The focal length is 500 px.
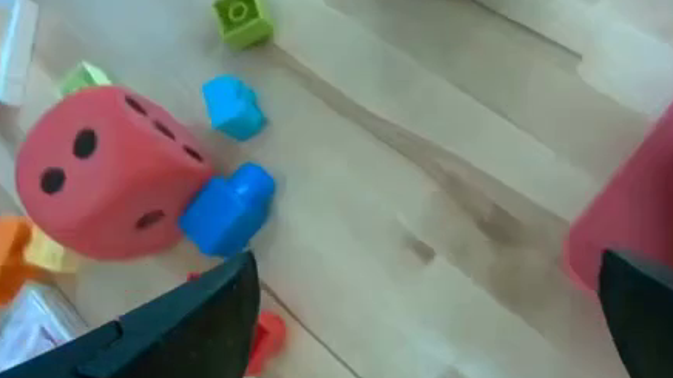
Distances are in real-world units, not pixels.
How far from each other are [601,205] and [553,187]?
28 millimetres

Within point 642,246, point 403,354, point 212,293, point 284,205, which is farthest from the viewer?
point 284,205

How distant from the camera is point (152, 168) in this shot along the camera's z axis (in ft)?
0.96

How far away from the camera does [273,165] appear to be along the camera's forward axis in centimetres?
34.3

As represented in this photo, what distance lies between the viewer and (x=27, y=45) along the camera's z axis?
0.45m

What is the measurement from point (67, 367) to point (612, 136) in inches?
11.08

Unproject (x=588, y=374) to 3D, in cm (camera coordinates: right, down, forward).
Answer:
(13.3, 9.8, 24.9)

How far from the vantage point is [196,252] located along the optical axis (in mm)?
351

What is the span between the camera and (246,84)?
0.36m

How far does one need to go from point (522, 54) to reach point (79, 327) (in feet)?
1.14

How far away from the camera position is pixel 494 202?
28.5 centimetres

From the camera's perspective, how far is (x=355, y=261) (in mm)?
309

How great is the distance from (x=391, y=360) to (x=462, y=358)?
41 mm

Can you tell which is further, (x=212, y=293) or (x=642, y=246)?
(x=642, y=246)

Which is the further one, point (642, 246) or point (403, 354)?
point (403, 354)

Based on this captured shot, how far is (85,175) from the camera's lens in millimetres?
292

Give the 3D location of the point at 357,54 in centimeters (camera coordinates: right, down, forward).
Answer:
(1.5, -8.9, 33.7)

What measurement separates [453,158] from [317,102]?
10.1cm

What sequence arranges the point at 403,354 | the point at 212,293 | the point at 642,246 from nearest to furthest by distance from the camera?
the point at 212,293, the point at 642,246, the point at 403,354

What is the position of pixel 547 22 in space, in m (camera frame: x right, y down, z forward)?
(0.129, -0.102, 0.294)

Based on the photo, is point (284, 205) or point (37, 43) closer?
point (284, 205)

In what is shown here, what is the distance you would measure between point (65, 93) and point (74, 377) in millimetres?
384

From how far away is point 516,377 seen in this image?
0.26 meters
